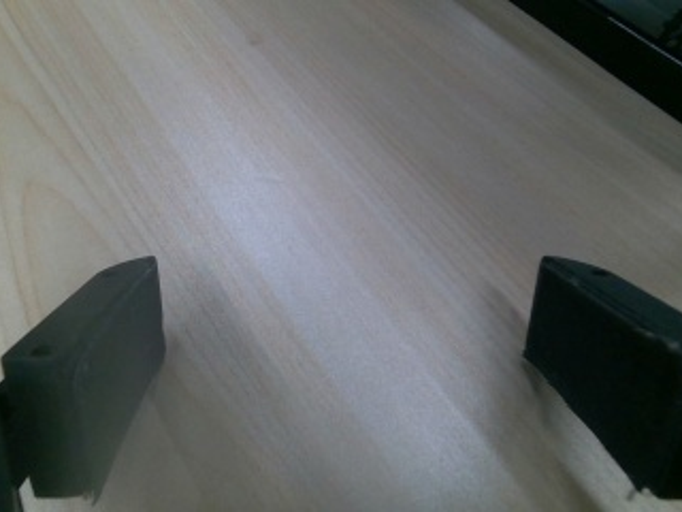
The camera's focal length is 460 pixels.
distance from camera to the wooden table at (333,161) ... 12.8 cm.
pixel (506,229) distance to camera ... 12.0 cm.
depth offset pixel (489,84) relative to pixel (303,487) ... 5.6 cm.
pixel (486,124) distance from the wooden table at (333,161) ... 4.7 cm.
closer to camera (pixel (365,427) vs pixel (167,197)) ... Pixel (365,427).
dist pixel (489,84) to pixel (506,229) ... 5.3 cm.
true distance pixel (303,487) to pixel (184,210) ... 7.2 cm.
